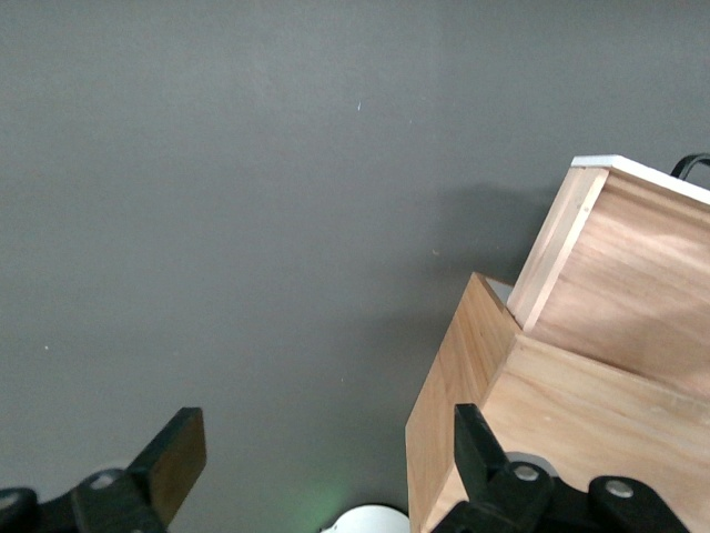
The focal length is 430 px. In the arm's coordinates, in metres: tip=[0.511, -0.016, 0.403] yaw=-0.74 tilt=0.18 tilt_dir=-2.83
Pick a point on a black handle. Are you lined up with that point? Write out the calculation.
Black handle: at (689, 161)
Going straight down, the gripper lands at: (379, 241)
Error right in the picture: about 0.288 m
Error up in the picture: about 0.097 m
Picture right, in the arm's axes = (cos(yaw), sin(yaw)) = (cos(-0.74), sin(-0.74)) = (0.738, -0.674)
Picture up, in the arm's axes = (-sin(yaw), cos(yaw)) = (0.674, 0.738)
Move = error right * picture right + error up * picture up = 0.288 * (0.738, -0.674) + 0.097 * (0.674, 0.738) = (0.278, -0.123) m
New position = tip + move = (0.511, -0.016) + (0.278, -0.123) = (0.789, -0.139) m
Distance to move = sqrt(0.278^2 + (-0.123)^2) = 0.304 m
Lined up (within 0.02 m)? 0.304 >= 0.02, so no
